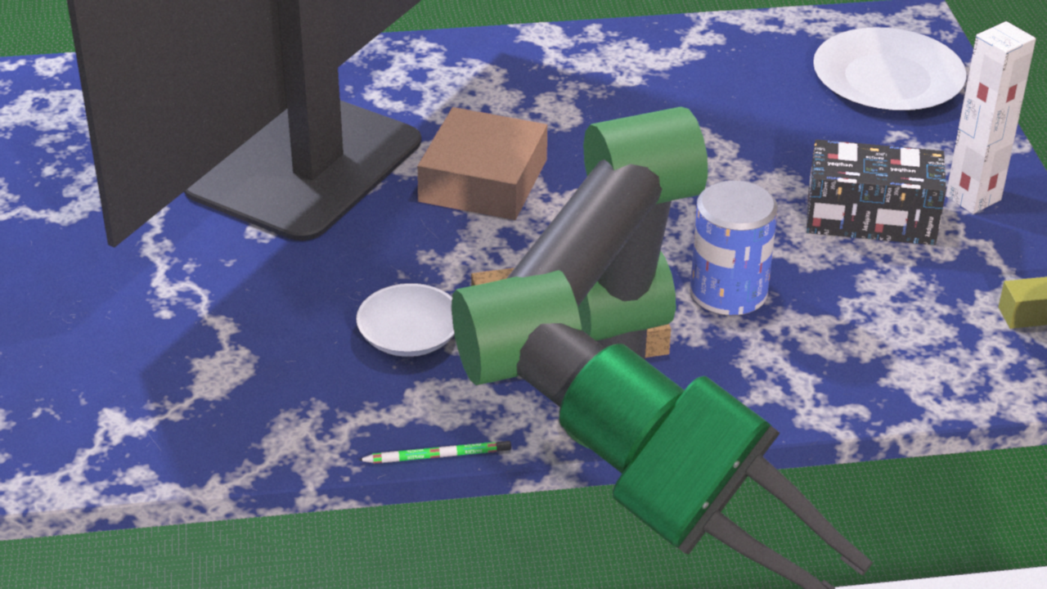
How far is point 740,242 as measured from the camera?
170.7 centimetres

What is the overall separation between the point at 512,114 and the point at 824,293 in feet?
1.392

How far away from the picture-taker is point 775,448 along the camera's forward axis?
1.634 m

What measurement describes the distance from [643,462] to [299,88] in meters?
0.733

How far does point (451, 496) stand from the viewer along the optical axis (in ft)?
5.306

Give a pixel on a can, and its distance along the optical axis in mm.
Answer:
(733,247), 1711 mm

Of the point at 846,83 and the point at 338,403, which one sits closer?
the point at 338,403

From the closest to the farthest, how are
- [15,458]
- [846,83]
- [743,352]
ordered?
[15,458]
[743,352]
[846,83]

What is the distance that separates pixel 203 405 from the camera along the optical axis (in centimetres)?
166.7

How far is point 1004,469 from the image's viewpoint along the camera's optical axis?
266.2 cm

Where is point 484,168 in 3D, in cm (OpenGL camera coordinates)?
(-3.9, 12.6, -187.0)

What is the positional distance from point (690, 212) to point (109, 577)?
3.420 feet

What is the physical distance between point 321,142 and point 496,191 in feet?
0.622

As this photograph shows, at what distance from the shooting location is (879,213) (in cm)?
183.8

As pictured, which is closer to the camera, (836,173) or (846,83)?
(836,173)

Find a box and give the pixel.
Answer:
(990, 116)

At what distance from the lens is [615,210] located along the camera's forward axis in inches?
54.01

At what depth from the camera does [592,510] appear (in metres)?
2.593

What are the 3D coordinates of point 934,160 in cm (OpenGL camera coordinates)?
(40.6, 13.2, -184.8)
